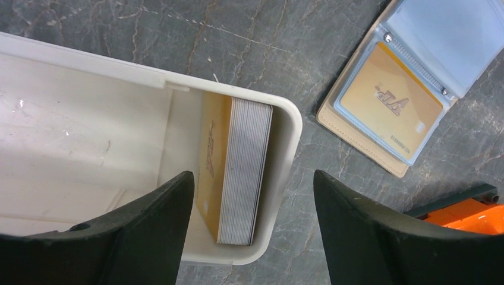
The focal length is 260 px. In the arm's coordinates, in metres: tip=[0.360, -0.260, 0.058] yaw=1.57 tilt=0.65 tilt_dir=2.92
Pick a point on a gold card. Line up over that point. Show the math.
Gold card: at (387, 99)
Spot straight below the gripper: (252, 175)
Offset right in the picture ≈ 0.109 m
Offset up in the picture ≈ 0.038 m
Picture right, in the arm's axes = (cos(yaw), sin(yaw)) = (cos(1.57), sin(1.57)) = (0.001, 1.000)
Picture up, in the arm's axes = (-sin(yaw), cos(yaw)) = (-1.000, 0.001)
Move = offset right × picture right + offset up × picture up = 0.109 × (0.001, 1.000) + 0.038 × (-1.000, 0.001) = (-0.038, 0.109) m
Target = tip + move = (0.360, -0.260) + (-0.038, 0.109) = (0.322, -0.151) m
Distance to move = √((-0.038)² + 0.109²) = 0.115 m
Already lined up (within 0.02 m)? 0.115 ≥ 0.02, so no
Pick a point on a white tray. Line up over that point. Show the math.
White tray: at (100, 113)
Spot straight below the gripper: (252, 175)
Offset right in the picture ≈ -0.092 m
Offset up in the picture ≈ 0.034 m
Picture right, in the arm's axes = (cos(yaw), sin(yaw)) = (cos(1.57), sin(1.57)) = (0.001, 1.000)
Picture up, in the arm's axes = (-sin(yaw), cos(yaw)) = (-1.000, 0.001)
Move = offset right × picture right + offset up × picture up = -0.092 × (0.001, 1.000) + 0.034 × (-1.000, 0.001) = (-0.034, -0.092) m
Target = tip + move = (0.360, -0.260) + (-0.034, -0.092) = (0.326, -0.352) m
Distance to move = √((-0.034)² + (-0.092)²) = 0.098 m
Already lined up (within 0.02 m)? 0.098 ≥ 0.02, so no
